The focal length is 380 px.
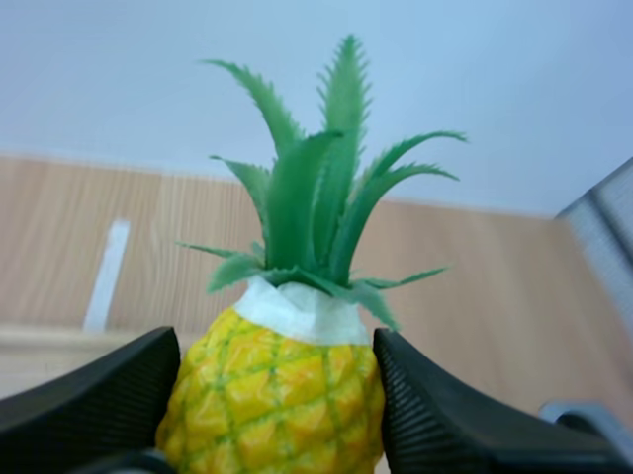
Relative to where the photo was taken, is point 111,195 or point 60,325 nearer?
point 60,325

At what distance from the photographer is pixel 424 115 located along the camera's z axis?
10.97 inches

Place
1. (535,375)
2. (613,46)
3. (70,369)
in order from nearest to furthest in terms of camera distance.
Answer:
(70,369)
(613,46)
(535,375)

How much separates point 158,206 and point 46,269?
93 mm

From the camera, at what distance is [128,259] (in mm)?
287

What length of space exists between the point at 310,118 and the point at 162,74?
0.100m

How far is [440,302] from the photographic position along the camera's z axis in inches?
13.19

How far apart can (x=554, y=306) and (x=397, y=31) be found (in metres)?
0.296

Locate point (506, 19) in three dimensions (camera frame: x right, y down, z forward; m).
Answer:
(0.110, -0.130, 0.222)

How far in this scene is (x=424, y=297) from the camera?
334mm

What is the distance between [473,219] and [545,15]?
0.221 m

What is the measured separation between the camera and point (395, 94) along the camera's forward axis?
26.2cm

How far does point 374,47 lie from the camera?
0.233m

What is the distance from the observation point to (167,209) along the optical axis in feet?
1.059

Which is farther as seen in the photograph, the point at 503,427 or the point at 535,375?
the point at 535,375

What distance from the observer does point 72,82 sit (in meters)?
0.242

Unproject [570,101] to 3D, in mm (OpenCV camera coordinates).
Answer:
(182, -102, 275)

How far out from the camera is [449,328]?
32.1cm

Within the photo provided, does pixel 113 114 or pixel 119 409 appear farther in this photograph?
pixel 113 114

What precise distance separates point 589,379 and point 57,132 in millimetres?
467

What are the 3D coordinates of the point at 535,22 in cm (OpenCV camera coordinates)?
(12.8, -13.0, 22.5)

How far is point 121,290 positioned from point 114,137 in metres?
0.113

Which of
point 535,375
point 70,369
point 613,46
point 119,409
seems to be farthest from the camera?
point 535,375
